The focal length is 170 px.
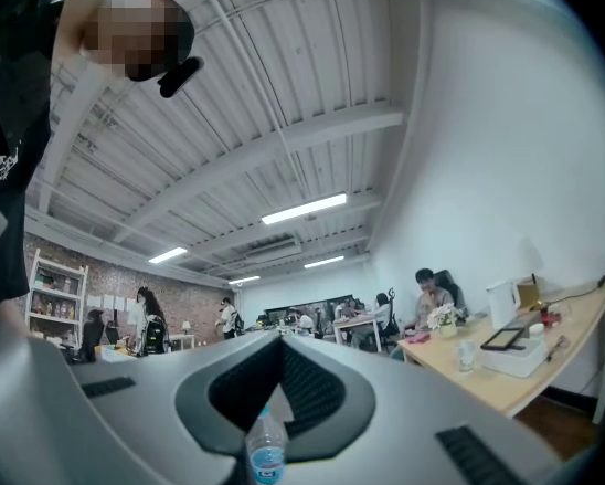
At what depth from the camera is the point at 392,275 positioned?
11.762ft

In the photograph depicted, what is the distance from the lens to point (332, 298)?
14.918ft

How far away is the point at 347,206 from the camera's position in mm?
3185

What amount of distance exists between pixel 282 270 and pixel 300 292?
86.3 cm

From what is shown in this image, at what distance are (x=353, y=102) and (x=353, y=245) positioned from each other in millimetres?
3924

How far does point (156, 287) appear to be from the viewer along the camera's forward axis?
3.396m

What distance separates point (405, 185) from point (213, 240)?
3947 millimetres

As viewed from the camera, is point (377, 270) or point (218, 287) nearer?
point (377, 270)

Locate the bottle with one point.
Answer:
[266, 456]

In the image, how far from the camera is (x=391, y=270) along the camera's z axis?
3606 mm

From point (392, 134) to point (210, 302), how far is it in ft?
21.335

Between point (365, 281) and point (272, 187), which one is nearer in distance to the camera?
point (272, 187)

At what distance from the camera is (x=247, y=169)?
5.979ft

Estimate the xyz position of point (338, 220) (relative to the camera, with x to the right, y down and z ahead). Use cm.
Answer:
(87.8, -53.8, 404.9)

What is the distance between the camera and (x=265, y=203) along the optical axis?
9.619ft

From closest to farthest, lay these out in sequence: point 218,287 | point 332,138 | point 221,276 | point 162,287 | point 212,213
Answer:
point 332,138, point 212,213, point 162,287, point 221,276, point 218,287

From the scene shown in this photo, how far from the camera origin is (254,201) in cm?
280.7

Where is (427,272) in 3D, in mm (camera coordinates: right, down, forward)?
(1394, 318, 1638)
